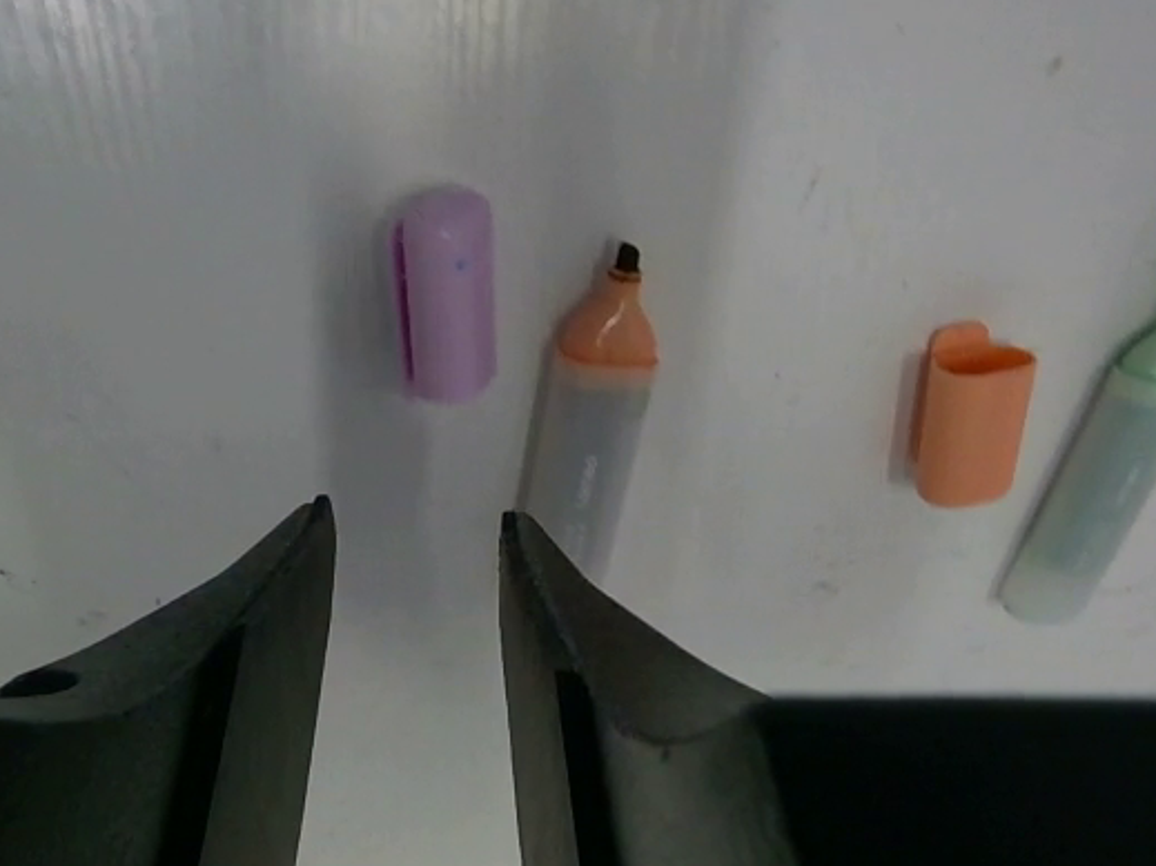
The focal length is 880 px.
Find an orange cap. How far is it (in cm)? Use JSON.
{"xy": [976, 390], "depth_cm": 20.4}
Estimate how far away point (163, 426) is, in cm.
19.8
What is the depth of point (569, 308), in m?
0.198
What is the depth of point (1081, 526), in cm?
24.2
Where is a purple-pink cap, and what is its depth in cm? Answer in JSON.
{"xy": [442, 241], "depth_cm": 16.6}
